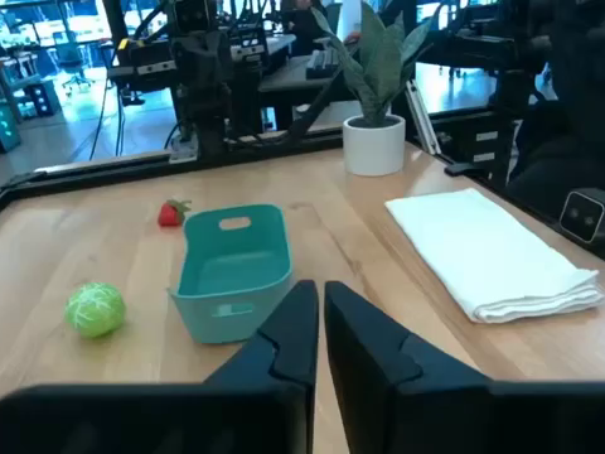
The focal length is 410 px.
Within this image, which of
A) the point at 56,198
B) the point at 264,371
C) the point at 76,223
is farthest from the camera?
the point at 56,198

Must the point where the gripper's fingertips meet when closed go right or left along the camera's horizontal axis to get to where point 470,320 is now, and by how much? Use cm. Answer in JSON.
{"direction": "right", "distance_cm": 13.5}

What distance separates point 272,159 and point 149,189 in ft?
0.75

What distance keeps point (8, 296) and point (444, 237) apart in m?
0.49

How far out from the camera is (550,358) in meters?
0.30

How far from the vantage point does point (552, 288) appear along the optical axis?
0.35 m

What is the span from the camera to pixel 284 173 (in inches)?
27.15

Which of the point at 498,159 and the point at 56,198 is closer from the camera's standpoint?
the point at 56,198

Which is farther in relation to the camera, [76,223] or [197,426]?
[76,223]

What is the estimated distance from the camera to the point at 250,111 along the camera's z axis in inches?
42.10

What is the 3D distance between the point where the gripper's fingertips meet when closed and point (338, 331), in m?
0.02

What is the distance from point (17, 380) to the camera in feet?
1.07

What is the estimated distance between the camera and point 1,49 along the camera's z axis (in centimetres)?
410.9

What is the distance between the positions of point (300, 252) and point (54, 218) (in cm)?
41.2

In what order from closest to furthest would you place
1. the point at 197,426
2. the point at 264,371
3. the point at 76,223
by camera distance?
the point at 197,426
the point at 264,371
the point at 76,223

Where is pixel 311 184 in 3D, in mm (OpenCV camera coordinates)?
(14, -66, 639)

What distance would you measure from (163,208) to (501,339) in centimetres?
43.5

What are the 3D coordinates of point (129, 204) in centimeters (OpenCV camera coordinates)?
(-27.4, -3.5, 63.3)

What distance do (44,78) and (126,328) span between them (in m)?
5.14

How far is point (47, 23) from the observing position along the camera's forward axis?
4217 mm

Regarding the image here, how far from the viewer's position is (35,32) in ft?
13.80

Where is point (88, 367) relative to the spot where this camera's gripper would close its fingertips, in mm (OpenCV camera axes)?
(-185, 98, 222)

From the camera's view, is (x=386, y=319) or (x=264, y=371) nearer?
(x=264, y=371)

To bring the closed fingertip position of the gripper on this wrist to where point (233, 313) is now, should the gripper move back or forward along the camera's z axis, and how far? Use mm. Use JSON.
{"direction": "forward", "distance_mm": 212}

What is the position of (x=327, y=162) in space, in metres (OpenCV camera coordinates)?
(0.042, -0.114, 0.720)

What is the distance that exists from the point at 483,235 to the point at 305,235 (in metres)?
0.20

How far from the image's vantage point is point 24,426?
0.03 metres
